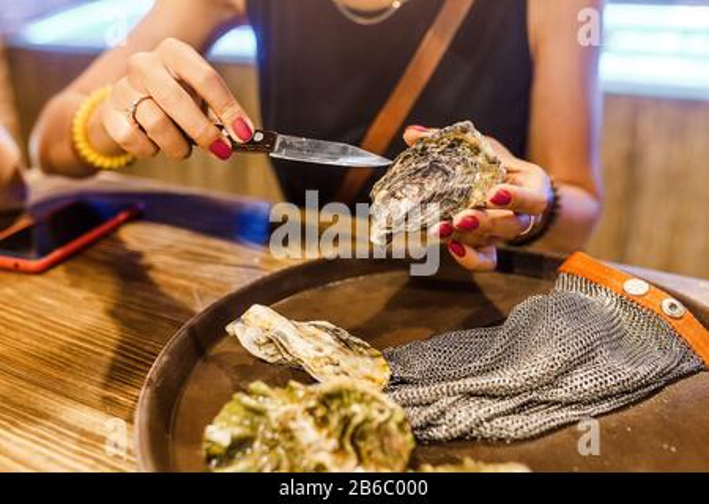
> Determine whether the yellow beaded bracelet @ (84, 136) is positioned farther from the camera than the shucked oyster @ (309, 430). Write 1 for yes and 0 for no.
1
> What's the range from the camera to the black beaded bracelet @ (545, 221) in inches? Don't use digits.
twenty-seven inches
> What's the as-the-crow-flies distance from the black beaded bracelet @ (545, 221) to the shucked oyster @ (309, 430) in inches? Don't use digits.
eleven inches
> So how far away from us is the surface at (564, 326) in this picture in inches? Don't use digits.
twenty-two inches
